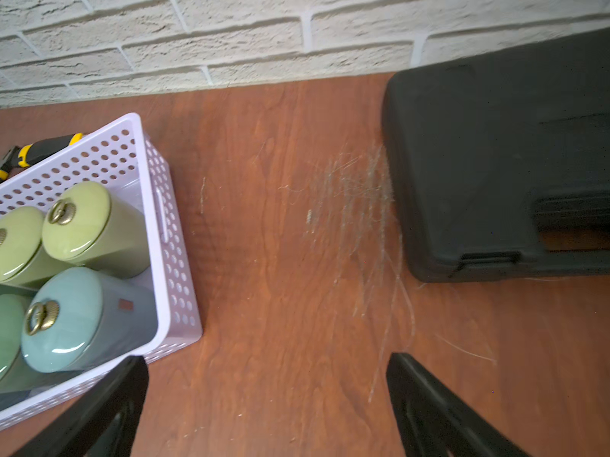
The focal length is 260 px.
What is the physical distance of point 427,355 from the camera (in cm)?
22.6

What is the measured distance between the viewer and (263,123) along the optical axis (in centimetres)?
35.3

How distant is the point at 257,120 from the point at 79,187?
0.753 feet

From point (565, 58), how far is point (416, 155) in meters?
0.15

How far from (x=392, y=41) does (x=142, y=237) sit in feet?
1.30

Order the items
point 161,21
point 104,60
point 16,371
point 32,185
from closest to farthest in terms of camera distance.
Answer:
1. point 16,371
2. point 32,185
3. point 161,21
4. point 104,60

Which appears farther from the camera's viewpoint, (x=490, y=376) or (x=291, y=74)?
(x=291, y=74)

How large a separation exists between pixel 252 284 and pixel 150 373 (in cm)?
13.4

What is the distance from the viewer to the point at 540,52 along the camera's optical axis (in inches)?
10.10

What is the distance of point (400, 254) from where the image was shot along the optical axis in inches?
10.16

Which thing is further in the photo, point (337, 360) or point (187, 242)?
point (187, 242)

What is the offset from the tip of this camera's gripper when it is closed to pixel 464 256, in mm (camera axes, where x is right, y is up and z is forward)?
(122, 31, 100)

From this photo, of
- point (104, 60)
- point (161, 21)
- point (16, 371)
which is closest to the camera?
point (16, 371)

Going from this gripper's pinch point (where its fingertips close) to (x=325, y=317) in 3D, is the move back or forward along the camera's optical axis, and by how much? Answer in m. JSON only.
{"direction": "forward", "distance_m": 0.152}

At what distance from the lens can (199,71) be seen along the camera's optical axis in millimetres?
411

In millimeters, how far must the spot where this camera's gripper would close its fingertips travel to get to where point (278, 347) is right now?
158

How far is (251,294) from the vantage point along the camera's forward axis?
10.38 inches

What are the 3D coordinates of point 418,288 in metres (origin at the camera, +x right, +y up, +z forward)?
(0.098, -0.050, 0.245)

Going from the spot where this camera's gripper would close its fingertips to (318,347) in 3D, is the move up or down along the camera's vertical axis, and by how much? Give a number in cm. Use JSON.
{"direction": "down", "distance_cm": 5.2}

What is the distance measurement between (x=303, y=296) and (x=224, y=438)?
135mm

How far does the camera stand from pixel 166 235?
241 mm

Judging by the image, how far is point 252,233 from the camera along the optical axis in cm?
28.9

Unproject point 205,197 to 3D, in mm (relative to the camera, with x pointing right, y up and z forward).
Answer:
(-131, 37, 318)

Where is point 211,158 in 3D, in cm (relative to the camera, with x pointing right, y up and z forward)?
(-13.2, 9.2, 34.2)

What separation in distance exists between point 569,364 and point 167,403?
1.082 ft

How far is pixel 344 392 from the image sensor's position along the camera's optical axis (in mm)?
223
